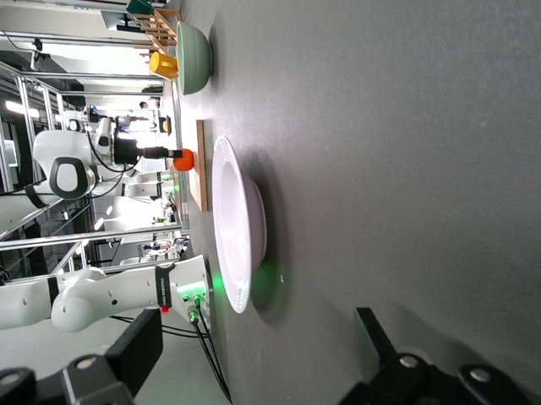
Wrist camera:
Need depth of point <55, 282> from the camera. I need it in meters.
0.881m.

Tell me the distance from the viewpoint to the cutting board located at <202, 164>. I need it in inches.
33.0in.

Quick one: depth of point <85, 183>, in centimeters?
71.7cm.

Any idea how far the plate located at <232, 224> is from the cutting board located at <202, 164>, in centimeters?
41.3cm.

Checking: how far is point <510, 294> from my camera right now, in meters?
0.111m.

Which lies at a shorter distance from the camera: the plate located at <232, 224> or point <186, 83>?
The plate located at <232, 224>.

